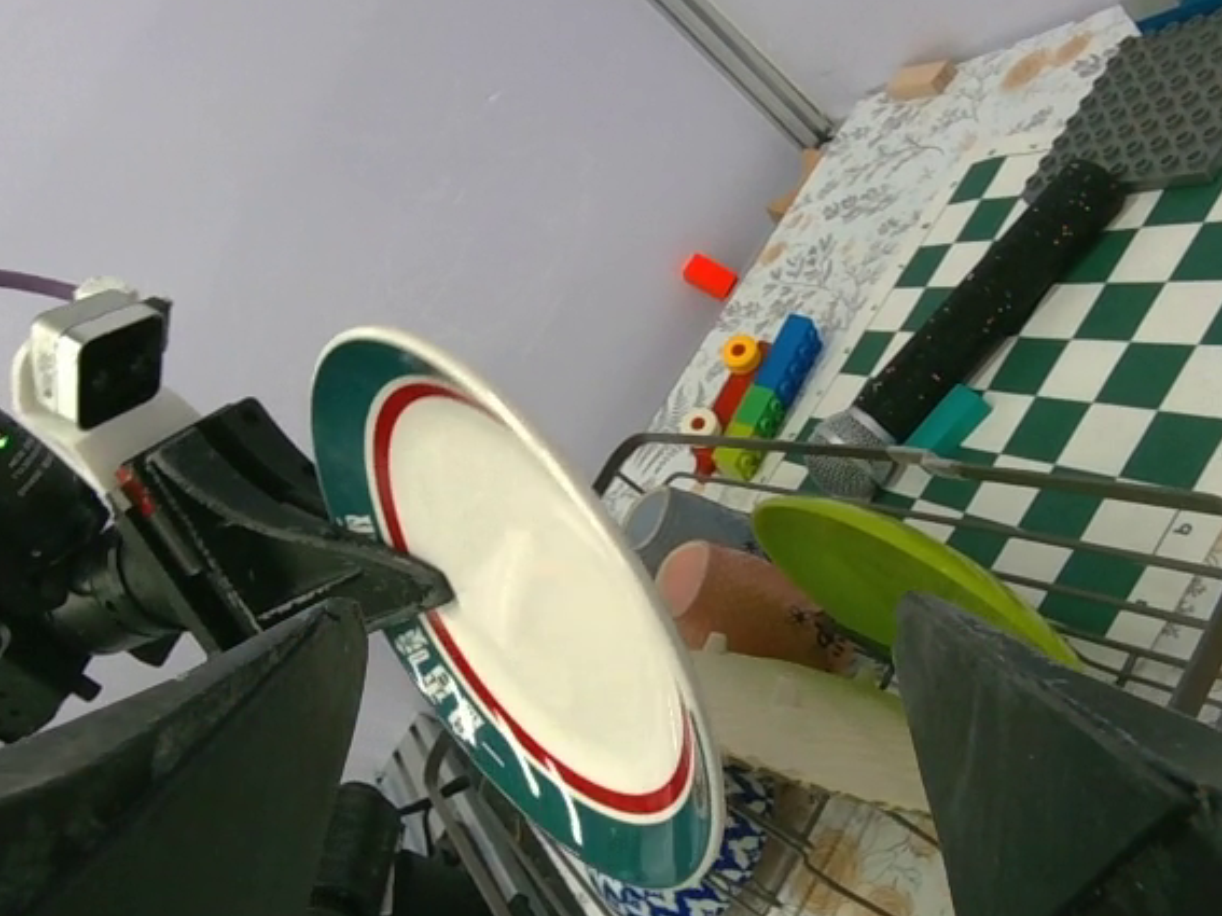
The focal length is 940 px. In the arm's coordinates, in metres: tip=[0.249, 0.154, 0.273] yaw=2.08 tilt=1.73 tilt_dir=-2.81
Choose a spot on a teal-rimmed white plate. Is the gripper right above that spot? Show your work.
Teal-rimmed white plate: at (546, 660)
Going straight down, the gripper lands: below the image
Error right in the image ≈ -0.119 m
Error up in the image ≈ 0.112 m
Image right, in the arm's axes = (cos(yaw), sin(yaw)) = (cos(2.08), sin(2.08)) = (-0.487, 0.873)
Image up, in the arm's axes = (-sin(yaw), cos(yaw)) = (-0.873, -0.487)
Move = error right × image right + error up × image up = -0.119 × (-0.487, 0.873) + 0.112 × (-0.873, -0.487) = (-0.040, -0.158) m
New position = tip + move = (0.249, 0.154) + (-0.040, -0.158) = (0.209, -0.004) m
Distance to move = √((-0.040)² + (-0.158)²) = 0.163 m
Lined up (within 0.02 m)? 0.163 ≥ 0.02, so no
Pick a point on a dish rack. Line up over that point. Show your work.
Dish rack: at (1212, 667)
Going straight down, the gripper lands: below the image
Error right in the image ≈ 0.043 m
Error up in the image ≈ 0.053 m
Image right, in the arm's axes = (cos(yaw), sin(yaw)) = (cos(2.08), sin(2.08)) = (-0.487, 0.873)
Image up, in the arm's axes = (-sin(yaw), cos(yaw)) = (-0.873, -0.487)
Move = error right × image right + error up × image up = 0.043 × (-0.487, 0.873) + 0.053 × (-0.873, -0.487) = (-0.067, 0.012) m
New position = tip + move = (0.249, 0.154) + (-0.067, 0.012) = (0.182, 0.166) m
Distance to move = √((-0.067)² + 0.012²) = 0.068 m
Lined up before the move (within 0.02 m)? 0.068 ≥ 0.02, so no
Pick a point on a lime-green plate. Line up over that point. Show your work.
Lime-green plate: at (843, 548)
Going straight down, the gripper lands: below the image
Error right in the image ≈ -0.041 m
Error up in the image ≈ 0.161 m
Image right, in the arm's axes = (cos(yaw), sin(yaw)) = (cos(2.08), sin(2.08)) = (-0.487, 0.873)
Image up, in the arm's axes = (-sin(yaw), cos(yaw)) = (-0.873, -0.487)
Move = error right × image right + error up × image up = -0.041 × (-0.487, 0.873) + 0.161 × (-0.873, -0.487) = (-0.121, -0.114) m
New position = tip + move = (0.249, 0.154) + (-0.121, -0.114) = (0.128, 0.040) m
Distance to move = √((-0.121)² + (-0.114)²) = 0.166 m
Lined up before the move (within 0.02 m)? 0.166 ≥ 0.02, so no
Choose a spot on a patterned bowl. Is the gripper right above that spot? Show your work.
Patterned bowl: at (660, 912)
Going straight down, the gripper lands: below the image
Error right in the image ≈ -0.235 m
Error up in the image ≈ 0.128 m
Image right, in the arm's axes = (cos(yaw), sin(yaw)) = (cos(2.08), sin(2.08)) = (-0.487, 0.873)
Image up, in the arm's axes = (-sin(yaw), cos(yaw)) = (-0.873, -0.487)
Move = error right × image right + error up × image up = -0.235 × (-0.487, 0.873) + 0.128 × (-0.873, -0.487) = (0.003, -0.267) m
New position = tip + move = (0.249, 0.154) + (0.003, -0.267) = (0.252, -0.113) m
Distance to move = √(0.003² + (-0.267)²) = 0.267 m
Lined up (within 0.02 m)? 0.267 ≥ 0.02, so no
